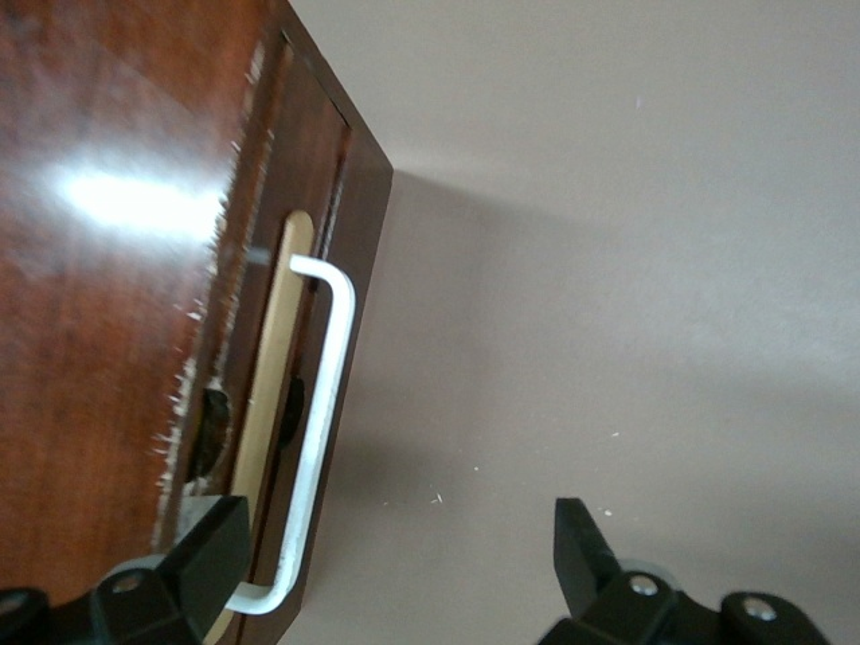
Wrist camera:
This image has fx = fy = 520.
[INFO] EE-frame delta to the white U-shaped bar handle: 7.2 cm to the left, 6.6 cm down, 6.4 cm forward.
